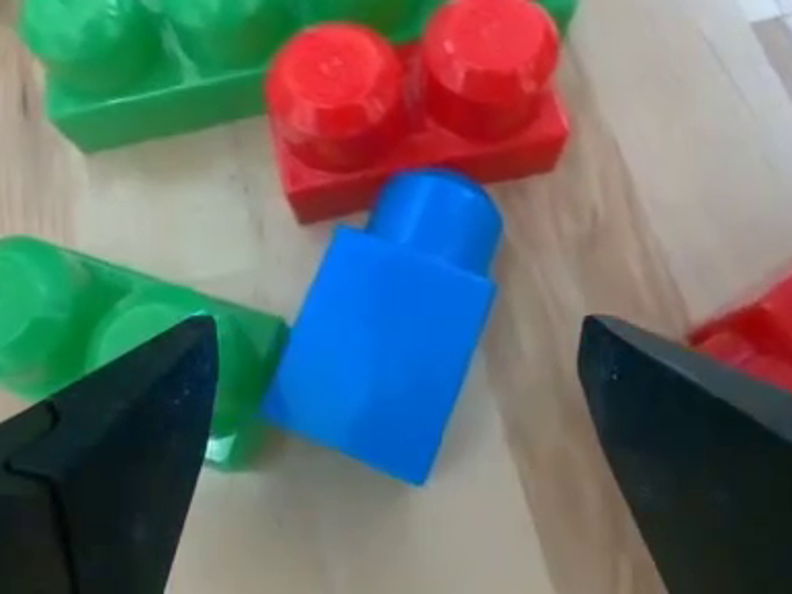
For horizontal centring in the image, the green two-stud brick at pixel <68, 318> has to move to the right.
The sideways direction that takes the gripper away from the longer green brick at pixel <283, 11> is right.
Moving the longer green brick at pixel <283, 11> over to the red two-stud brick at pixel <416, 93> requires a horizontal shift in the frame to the right.
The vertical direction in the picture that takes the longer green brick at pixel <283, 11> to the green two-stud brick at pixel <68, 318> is down.
